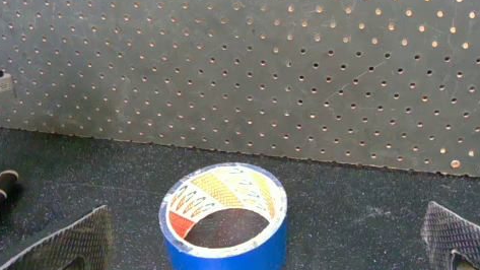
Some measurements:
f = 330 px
The end-effector-frame vertical offset from the gripper line to the blue tape roll at (224, 223) comes out to 15.0 centimetres down.
To reach the blue tape roll at (224, 223), the hand has to go left.
The approach-axis offset between the TCP and the blue tape roll at (224, 223) is 12.9 centimetres.
